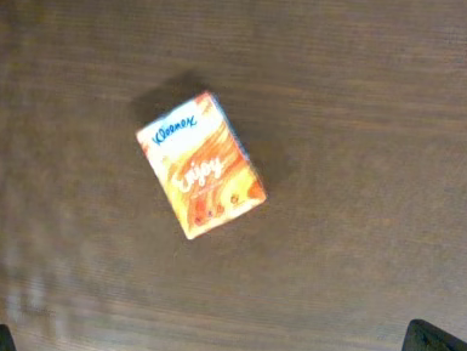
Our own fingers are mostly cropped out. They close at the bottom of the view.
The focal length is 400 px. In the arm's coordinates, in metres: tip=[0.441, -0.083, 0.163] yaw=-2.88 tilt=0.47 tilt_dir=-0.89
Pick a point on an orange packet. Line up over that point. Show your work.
Orange packet: at (191, 145)
Where the gripper would land: (263, 248)
Error right in the image ~ -0.041 m
Error up in the image ~ 0.065 m
Image right, in the arm's axes = (cos(yaw), sin(yaw)) = (cos(-2.88), sin(-2.88)) = (-0.966, -0.259)
Image up, in the arm's axes = (-sin(yaw), cos(yaw)) = (0.259, -0.966)
Move = error right * image right + error up * image up = -0.041 * (-0.966, -0.259) + 0.065 * (0.259, -0.966) = (0.056, -0.052) m
Target = tip + move = (0.441, -0.083) + (0.056, -0.052) = (0.497, -0.135) m
Length of the move = sqrt(0.056**2 + (-0.052)**2) = 0.076 m
Lined up before moving (within 0.02 m)? 0.076 >= 0.02, so no
